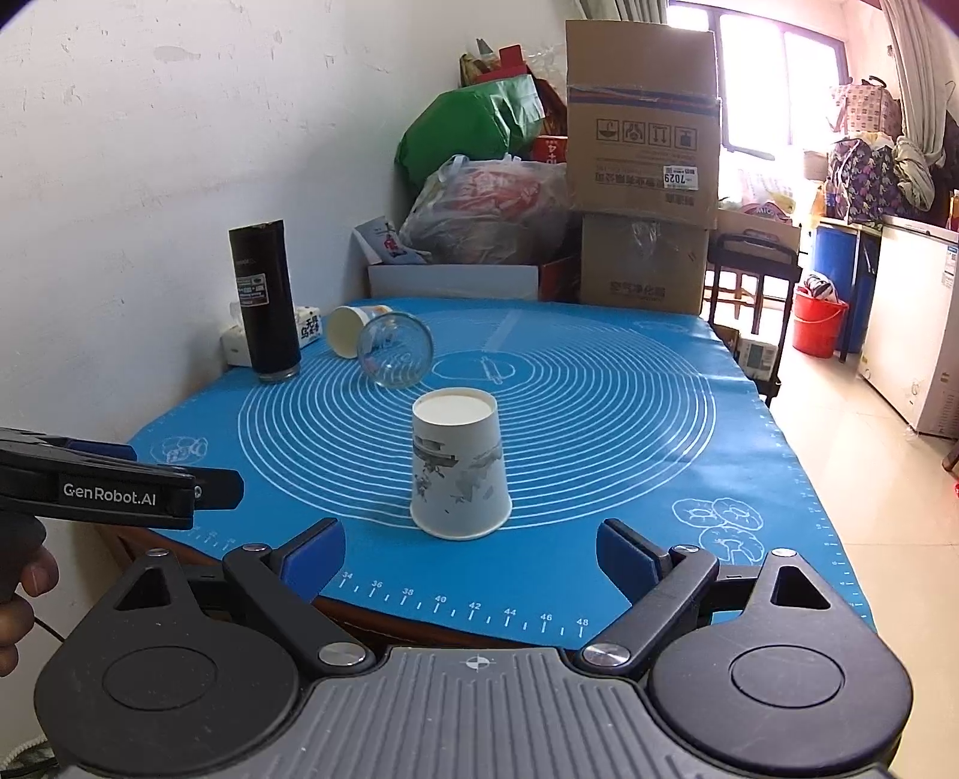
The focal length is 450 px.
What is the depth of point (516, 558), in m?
0.260
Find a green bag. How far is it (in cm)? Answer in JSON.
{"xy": [474, 135], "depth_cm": 82.6}
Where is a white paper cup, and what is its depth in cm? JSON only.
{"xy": [458, 470], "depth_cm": 25.7}
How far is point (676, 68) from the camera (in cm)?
50.0
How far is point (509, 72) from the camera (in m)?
1.100
